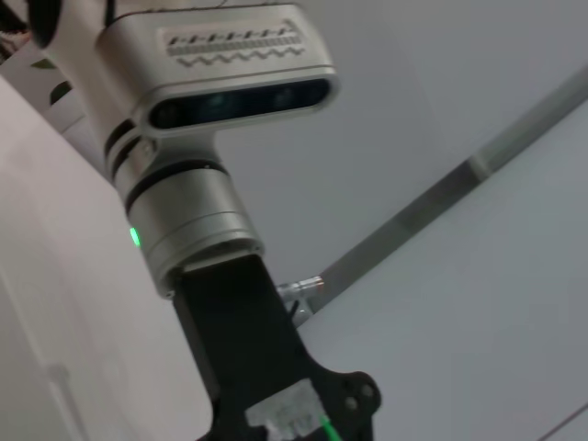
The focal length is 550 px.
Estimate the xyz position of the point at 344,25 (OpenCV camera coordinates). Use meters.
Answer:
(0.052, -0.230, 0.654)

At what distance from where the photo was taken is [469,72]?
72.9cm

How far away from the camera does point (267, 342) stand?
173 millimetres

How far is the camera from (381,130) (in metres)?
0.73

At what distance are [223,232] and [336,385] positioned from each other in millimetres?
63

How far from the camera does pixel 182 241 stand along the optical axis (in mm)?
189

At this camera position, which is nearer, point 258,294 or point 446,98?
point 258,294

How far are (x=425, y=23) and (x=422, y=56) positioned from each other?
0.130 ft

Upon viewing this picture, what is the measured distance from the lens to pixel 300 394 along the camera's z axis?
0.16m

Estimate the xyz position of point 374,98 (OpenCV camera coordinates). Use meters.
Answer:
(0.094, -0.157, 0.710)

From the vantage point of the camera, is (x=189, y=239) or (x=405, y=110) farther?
(x=405, y=110)

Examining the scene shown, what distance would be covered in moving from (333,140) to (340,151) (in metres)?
0.02

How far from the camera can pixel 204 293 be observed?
7.23 inches

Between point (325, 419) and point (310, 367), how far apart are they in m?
0.02

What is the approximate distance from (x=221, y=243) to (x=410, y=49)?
1.872ft

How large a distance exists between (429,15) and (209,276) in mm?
584

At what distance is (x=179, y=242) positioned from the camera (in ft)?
0.62

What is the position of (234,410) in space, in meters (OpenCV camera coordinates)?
(-0.018, 0.053, 0.158)

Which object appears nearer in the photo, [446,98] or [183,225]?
[183,225]

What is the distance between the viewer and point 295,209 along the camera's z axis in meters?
0.75

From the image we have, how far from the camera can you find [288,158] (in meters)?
0.71
